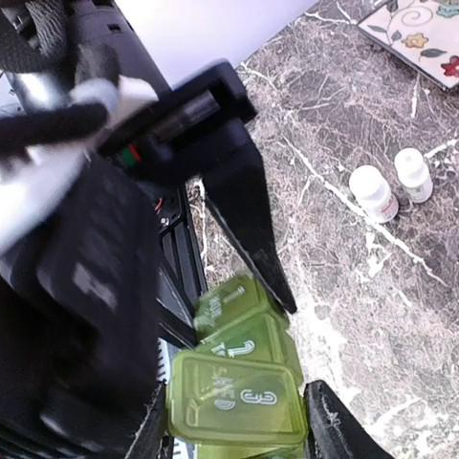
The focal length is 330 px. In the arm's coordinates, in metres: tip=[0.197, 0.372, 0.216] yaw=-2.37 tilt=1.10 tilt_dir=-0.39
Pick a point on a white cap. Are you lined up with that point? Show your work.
White cap: pixel (367, 184)
Going straight down, the gripper lands at: (238, 396)
Error right in the image: about 0.025 m
Error up in the image: about 0.159 m
Image right, in the arm's axes = (cos(yaw), sin(yaw)) = (cos(-2.37), sin(-2.37)) = (-0.717, -0.697)
Image up, in the arm's axes = (-sin(yaw), cos(yaw)) = (0.697, -0.717)
Move = error right * image right + error up * image up = 0.025 * (-0.717, -0.697) + 0.159 * (0.697, -0.717) = (0.093, -0.131) m
Target = tip + move = (0.197, 0.372) + (0.093, -0.131) = (0.290, 0.241) m
Distance to move = sqrt(0.093^2 + (-0.131)^2) = 0.161 m
Lined up (within 0.02 m)? 0.161 >= 0.02, so no
